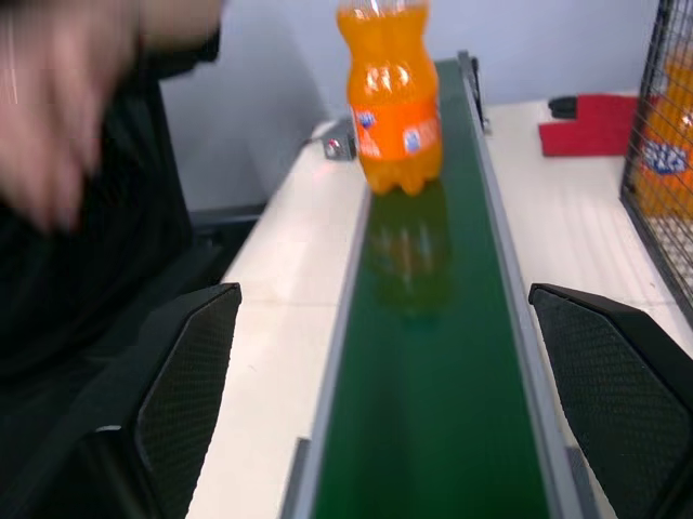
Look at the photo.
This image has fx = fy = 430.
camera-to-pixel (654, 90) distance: 30.8 cm
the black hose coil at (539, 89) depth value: no black hose coil in view
